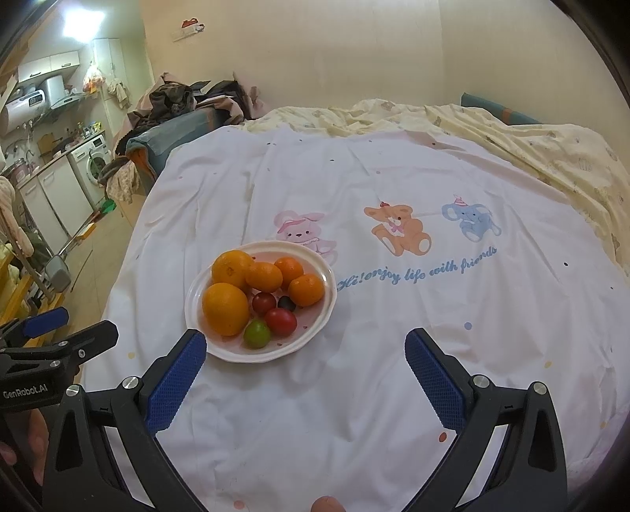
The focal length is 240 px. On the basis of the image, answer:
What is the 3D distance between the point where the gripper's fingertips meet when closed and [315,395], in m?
0.131

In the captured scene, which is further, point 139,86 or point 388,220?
point 139,86

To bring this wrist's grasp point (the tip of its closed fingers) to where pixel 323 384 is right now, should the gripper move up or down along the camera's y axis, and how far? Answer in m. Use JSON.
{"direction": "down", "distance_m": 0.087}

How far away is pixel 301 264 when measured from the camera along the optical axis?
345 mm

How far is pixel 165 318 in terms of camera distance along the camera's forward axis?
0.935ft

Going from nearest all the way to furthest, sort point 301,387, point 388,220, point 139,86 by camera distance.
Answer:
point 301,387 → point 388,220 → point 139,86

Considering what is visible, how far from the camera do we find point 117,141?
59.6 centimetres

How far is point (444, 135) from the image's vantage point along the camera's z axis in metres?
0.711

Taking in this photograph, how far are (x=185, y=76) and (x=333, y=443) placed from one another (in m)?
1.895

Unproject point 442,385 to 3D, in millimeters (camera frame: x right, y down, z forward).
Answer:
(50, 45, 70)

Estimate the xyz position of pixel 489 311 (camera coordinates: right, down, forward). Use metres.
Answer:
(0.237, 0.064, 0.244)

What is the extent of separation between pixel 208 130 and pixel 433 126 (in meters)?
0.926

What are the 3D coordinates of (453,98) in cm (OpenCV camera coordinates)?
(104.7, -116.7, 119.6)

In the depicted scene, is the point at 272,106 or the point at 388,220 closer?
the point at 388,220

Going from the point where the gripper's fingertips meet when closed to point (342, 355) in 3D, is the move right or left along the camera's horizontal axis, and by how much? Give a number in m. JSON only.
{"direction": "right", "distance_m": 0.037}

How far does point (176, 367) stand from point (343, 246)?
0.315m

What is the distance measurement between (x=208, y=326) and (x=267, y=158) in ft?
1.416

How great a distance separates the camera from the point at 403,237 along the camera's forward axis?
0.369 metres

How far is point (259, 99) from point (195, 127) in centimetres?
84.0

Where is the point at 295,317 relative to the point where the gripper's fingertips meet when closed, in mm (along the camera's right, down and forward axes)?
(-13, 27, 144)

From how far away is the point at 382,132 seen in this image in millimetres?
746

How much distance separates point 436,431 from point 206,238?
436 mm

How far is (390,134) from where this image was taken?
730mm

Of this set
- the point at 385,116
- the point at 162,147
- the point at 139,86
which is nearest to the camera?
the point at 162,147

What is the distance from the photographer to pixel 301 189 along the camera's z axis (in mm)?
507

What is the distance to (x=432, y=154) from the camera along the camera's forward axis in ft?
1.983

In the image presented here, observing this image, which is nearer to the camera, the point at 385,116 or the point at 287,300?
the point at 287,300
